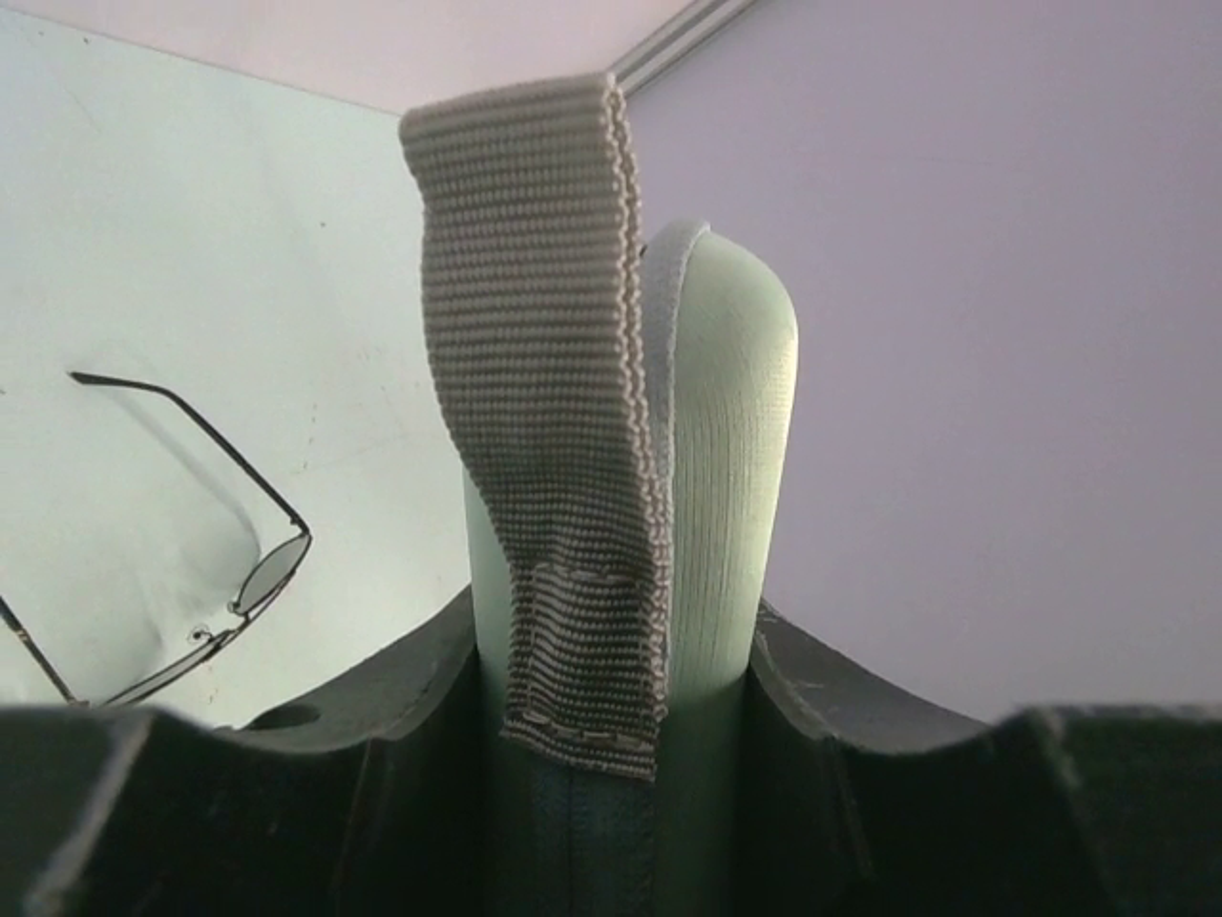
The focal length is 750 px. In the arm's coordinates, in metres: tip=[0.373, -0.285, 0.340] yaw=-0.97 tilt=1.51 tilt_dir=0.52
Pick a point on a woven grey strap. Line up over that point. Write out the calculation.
Woven grey strap: at (524, 170)
Spot straight below the gripper: (24, 775)
Offset right in the picture ≈ -0.075 m (measured in the arm's xy plane; from this camera angle, the point appears right of the landing spot)
Offset up in the picture ≈ -0.007 m (measured in the arm's xy plane; from this camera angle, the point appears above the landing spot)
Picture right, in the arm's axes = (cos(yaw), sin(yaw)) = (cos(-0.97), sin(-0.97)) = (0.565, -0.825)
Picture up, in the arm's axes = (-sin(yaw), cos(yaw)) = (0.825, 0.565)
Move = offset right * picture right + offset up * picture up = -0.075 * (0.565, -0.825) + (-0.007) * (0.825, 0.565) = (-0.048, 0.058) m
Target = tip + move = (0.373, -0.285) + (-0.048, 0.058) = (0.325, -0.227) m
Distance to move = sqrt((-0.048)^2 + 0.058^2) = 0.075 m
Lined up before the move (within 0.02 m)? 0.075 >= 0.02, so no
